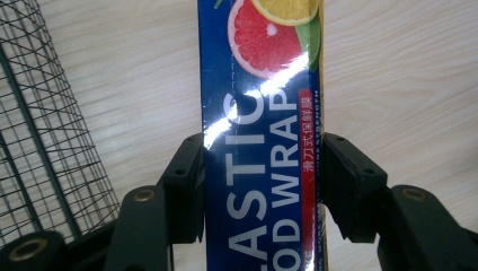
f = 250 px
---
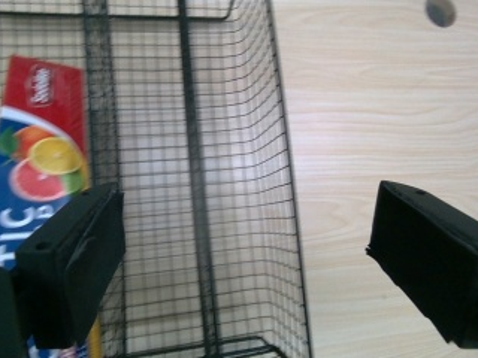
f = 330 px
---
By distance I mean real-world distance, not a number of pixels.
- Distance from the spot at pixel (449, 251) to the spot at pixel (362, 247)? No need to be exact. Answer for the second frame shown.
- 0.33m.
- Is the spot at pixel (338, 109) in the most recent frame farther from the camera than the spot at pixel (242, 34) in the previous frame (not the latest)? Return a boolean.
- True
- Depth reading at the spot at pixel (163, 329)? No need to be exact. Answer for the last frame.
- 0.32m.
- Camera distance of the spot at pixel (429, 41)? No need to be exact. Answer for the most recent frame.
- 0.45m.
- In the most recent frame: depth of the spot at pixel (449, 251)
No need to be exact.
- 0.07m.
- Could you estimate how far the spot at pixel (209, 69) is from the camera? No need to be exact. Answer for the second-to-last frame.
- 0.09m.
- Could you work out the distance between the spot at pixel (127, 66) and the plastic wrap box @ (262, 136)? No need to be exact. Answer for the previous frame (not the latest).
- 0.21m.
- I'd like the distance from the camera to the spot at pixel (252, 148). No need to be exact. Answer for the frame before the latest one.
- 0.08m.
